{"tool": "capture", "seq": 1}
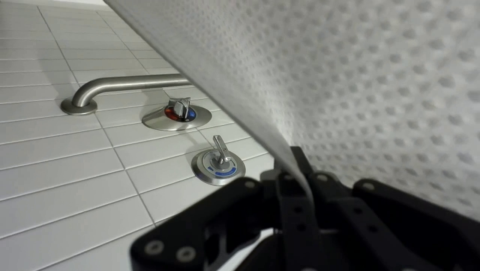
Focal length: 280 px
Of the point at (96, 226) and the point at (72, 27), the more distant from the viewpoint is the point at (72, 27).
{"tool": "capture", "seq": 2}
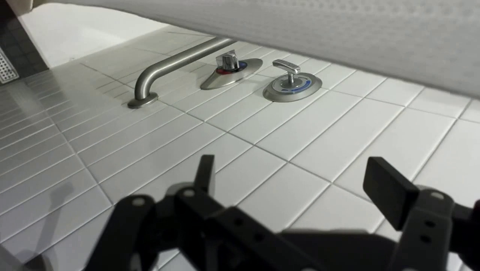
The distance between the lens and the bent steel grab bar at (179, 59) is 76 cm.
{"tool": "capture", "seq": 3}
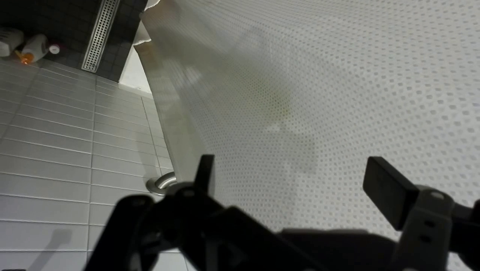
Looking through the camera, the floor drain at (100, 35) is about 134 cm away.
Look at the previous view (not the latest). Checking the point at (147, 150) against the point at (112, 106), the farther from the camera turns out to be the point at (112, 106).
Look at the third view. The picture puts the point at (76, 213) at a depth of 67 cm.
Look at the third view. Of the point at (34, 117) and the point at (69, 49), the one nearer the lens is the point at (34, 117).
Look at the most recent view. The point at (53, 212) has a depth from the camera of 64 cm.
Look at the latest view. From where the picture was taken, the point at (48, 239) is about 58 cm away.
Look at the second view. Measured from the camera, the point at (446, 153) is 38 cm away.
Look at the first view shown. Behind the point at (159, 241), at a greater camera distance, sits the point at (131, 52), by 95 cm.
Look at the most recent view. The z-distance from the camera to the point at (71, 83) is 124 cm.
